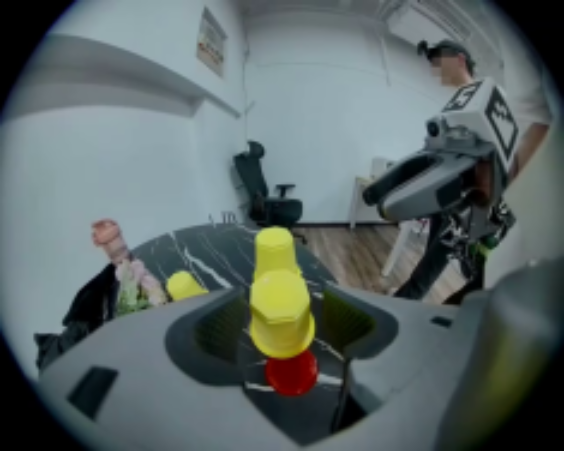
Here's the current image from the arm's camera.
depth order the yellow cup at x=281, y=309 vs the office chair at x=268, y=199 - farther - The office chair.
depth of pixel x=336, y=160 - 4.8 feet.
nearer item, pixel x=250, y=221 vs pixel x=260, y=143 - Pixel x=260, y=143.
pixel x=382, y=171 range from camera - 4.1 feet.
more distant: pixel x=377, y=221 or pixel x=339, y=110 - Pixel x=377, y=221.
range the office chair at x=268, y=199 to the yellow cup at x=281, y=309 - 3.5 feet.
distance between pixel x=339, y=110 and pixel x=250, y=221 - 5.6 feet.
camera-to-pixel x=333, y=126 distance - 4.2 feet.
